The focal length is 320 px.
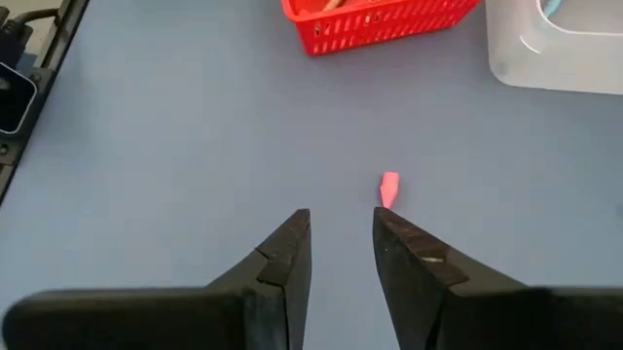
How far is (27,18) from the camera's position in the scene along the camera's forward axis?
0.777ft

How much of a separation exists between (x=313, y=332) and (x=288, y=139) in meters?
0.135

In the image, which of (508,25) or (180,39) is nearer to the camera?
(508,25)

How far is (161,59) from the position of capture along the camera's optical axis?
26.0 centimetres

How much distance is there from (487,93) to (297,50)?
15.6cm

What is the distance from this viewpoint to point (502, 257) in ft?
0.698

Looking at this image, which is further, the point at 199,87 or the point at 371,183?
the point at 199,87

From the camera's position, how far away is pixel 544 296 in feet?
0.125

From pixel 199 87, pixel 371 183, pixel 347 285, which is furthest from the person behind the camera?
pixel 199 87

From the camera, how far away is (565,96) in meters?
0.246

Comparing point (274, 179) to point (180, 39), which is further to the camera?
point (180, 39)

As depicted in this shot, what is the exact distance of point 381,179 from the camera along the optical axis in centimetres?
22.9

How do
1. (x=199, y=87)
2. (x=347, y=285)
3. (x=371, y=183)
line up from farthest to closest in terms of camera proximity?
(x=199, y=87), (x=371, y=183), (x=347, y=285)

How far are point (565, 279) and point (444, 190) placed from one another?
0.096m

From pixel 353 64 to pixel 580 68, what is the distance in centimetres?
15.7

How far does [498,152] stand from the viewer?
23.5 cm

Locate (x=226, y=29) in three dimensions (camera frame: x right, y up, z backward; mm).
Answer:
(-72, 123, -268)

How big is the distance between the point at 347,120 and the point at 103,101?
19.4 cm

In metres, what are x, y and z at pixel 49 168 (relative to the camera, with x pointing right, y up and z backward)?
(-0.197, 0.004, -0.235)

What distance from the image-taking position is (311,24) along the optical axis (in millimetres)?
208

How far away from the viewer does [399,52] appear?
0.850 ft

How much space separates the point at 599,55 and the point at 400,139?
13.3 centimetres

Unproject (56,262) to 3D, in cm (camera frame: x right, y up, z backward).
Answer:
(-17.5, -6.1, -21.5)
